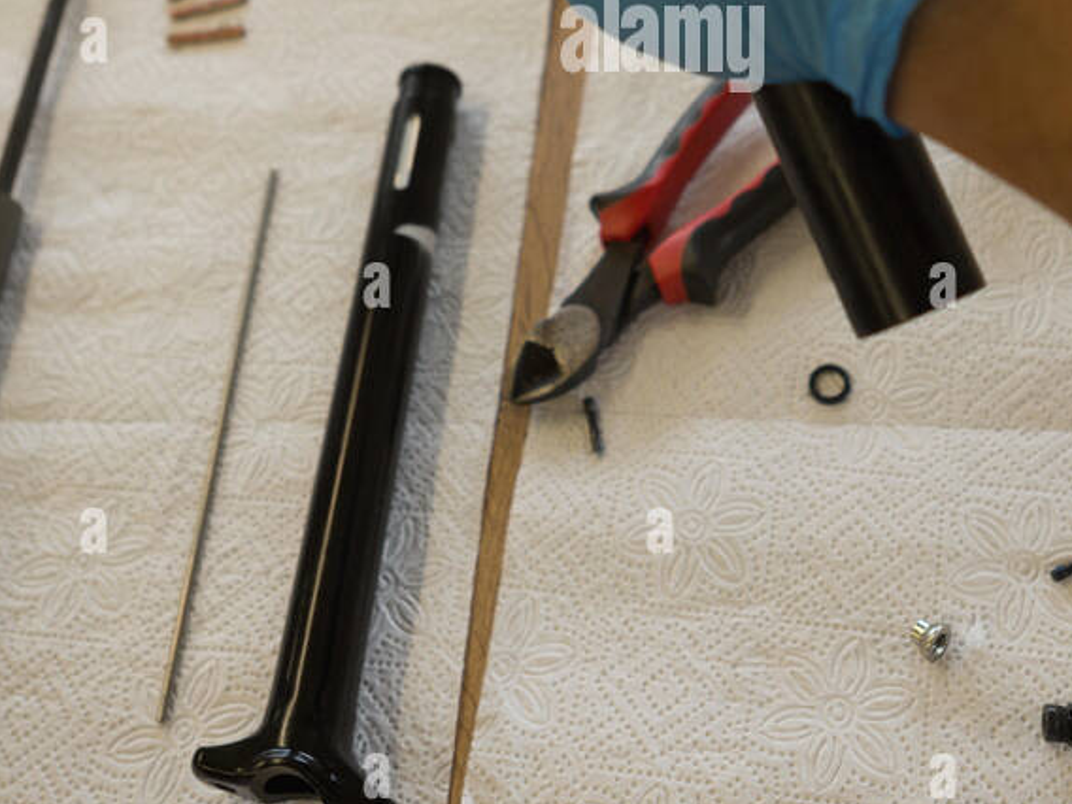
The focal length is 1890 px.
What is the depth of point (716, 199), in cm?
64.0
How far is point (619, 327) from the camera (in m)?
0.617
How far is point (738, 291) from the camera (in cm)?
62.8
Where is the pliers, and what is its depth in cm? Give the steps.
Pixel: (652, 250)
Opposite edges: (523, 401), (752, 97)
Apparent size = √((752 − 523)² + (401 − 97)²) = 381 px
Real size ≈ 12.4 cm
Distance from the camera = focal length × real size ÷ apparent size = 1890 × 12.4 ÷ 381 = 61.5 cm
